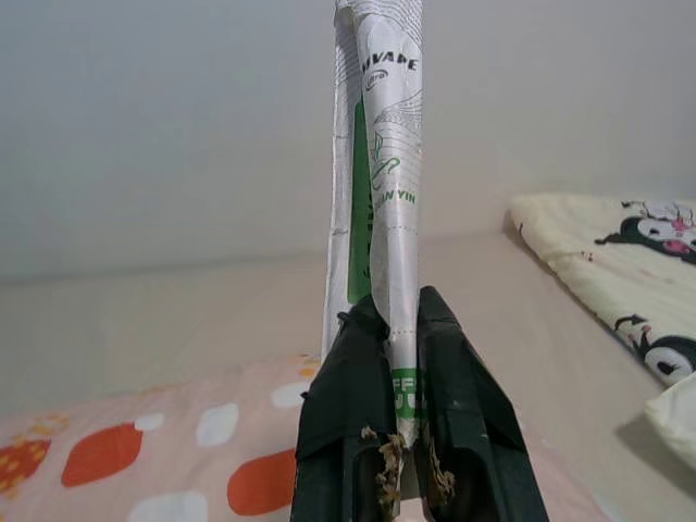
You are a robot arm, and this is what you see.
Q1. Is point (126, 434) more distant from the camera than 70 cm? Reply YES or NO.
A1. NO.

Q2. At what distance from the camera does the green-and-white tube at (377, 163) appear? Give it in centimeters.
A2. Roughly 9.9 cm.

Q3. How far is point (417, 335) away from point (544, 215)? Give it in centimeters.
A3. Roughly 93.5 cm.

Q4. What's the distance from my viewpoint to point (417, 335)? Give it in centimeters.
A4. Roughly 7.9 cm.

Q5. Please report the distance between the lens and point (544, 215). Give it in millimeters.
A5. Roughly 920 mm.

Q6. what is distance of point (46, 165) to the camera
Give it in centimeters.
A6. Roughly 83.2 cm.

